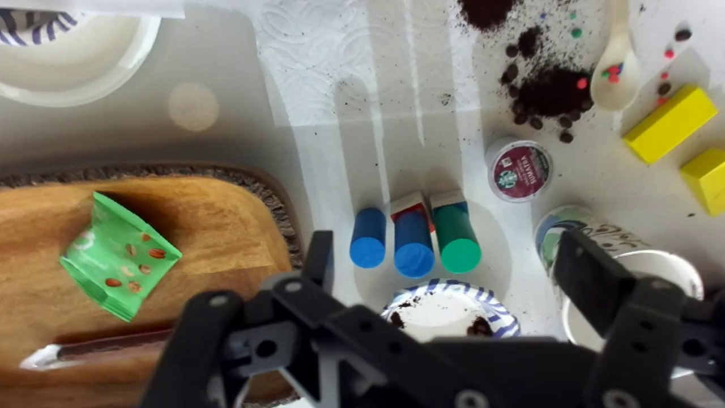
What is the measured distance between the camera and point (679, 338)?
0.293ft

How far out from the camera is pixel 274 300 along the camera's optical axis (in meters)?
0.11

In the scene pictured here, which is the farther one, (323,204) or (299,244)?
(323,204)

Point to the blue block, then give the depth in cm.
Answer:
[413,244], 29.1 cm

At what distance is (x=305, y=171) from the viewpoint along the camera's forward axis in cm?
37.2

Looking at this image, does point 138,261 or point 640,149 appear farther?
point 138,261

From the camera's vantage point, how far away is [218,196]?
1.194 feet

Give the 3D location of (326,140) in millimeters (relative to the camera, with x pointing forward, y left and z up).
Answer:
(361, 34, 56)

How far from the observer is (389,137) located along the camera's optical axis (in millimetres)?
356

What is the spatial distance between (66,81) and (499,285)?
421 mm

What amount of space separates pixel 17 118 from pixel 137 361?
255 millimetres

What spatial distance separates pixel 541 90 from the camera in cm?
33.4

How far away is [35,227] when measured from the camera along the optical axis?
0.39 m

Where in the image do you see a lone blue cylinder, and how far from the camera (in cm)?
(367,241), 32.7 cm

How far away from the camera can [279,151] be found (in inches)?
14.44

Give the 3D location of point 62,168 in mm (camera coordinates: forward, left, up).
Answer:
(329, 240, 29)

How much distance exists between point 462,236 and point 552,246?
87mm

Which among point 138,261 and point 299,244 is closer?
point 299,244

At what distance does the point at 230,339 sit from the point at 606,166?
356 millimetres
